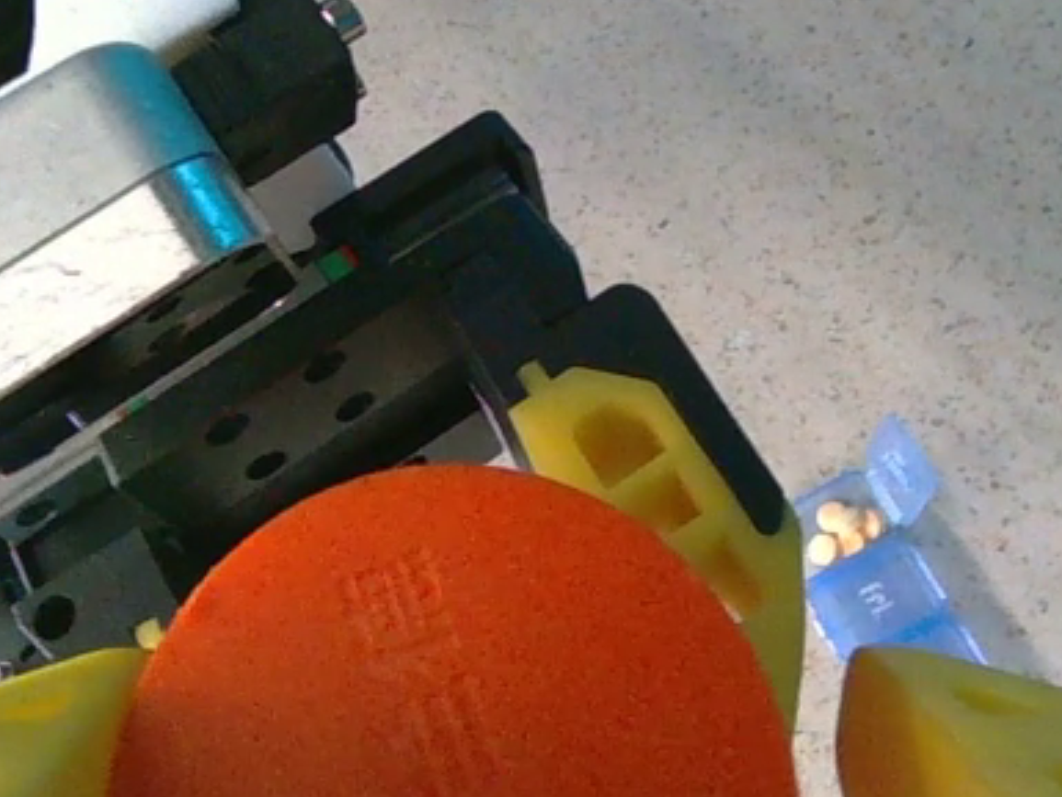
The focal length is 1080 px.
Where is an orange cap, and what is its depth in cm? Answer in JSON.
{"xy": [459, 715], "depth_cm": 7.5}
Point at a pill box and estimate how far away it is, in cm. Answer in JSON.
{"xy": [875, 591], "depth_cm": 35.8}
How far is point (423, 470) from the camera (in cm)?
8.5
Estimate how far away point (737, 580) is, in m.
0.143
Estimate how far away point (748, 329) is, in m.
0.433
